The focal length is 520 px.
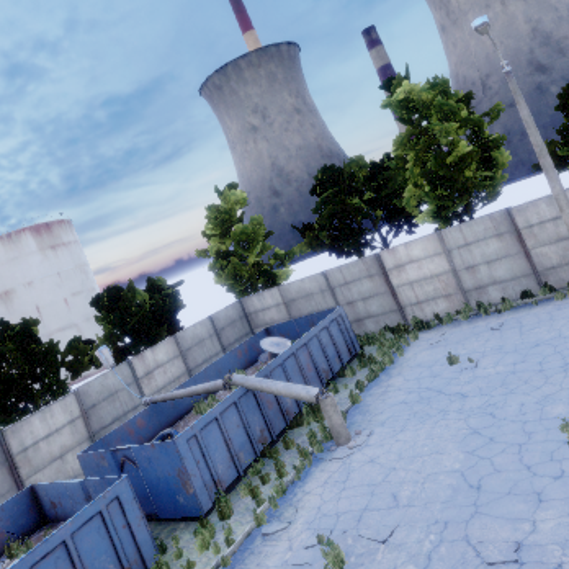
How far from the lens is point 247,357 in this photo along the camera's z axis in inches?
948

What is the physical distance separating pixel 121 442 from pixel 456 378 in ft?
36.1

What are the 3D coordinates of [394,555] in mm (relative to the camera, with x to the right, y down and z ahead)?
(1926, 4884, 10195)

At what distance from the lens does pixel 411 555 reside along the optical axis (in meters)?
10.0

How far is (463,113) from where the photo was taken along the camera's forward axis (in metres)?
23.9

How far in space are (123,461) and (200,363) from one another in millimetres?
10554

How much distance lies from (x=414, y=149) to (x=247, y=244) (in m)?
10.6

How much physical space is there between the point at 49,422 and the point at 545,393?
15.5m

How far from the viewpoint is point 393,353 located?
22023 mm

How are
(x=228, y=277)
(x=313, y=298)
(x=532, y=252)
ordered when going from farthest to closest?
(x=228, y=277)
(x=313, y=298)
(x=532, y=252)

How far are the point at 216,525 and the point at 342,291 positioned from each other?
14677mm

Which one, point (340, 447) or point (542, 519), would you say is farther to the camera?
point (340, 447)

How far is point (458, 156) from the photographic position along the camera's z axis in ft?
74.5

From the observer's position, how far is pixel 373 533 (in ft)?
36.0

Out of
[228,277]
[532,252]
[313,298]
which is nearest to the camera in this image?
[532,252]

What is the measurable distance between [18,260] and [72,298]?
22.2ft

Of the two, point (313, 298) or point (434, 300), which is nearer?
point (434, 300)

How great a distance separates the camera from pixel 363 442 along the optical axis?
1500 cm

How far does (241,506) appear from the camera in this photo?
14165 mm

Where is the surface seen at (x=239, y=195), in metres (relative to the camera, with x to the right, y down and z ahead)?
(-2.83, -5.39, 30.92)

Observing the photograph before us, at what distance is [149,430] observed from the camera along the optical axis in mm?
18442

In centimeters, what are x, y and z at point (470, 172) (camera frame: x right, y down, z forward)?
(759, -474, 2250)

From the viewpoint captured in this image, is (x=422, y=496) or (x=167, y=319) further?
(x=167, y=319)
